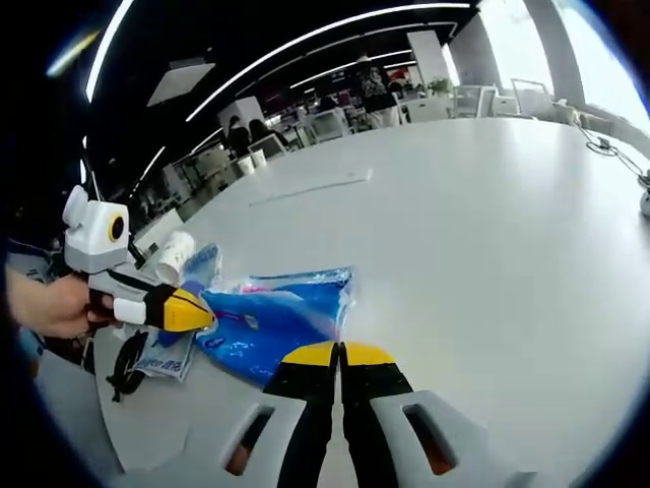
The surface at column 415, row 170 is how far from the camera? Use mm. About 325 millimetres
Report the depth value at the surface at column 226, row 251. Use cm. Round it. About 32 centimetres
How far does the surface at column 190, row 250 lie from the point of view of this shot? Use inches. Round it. About 13 inches
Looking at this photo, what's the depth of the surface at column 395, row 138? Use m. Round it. About 0.55 metres
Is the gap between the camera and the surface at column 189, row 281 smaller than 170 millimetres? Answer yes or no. No
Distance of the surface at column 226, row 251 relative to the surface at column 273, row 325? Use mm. About 217 millimetres
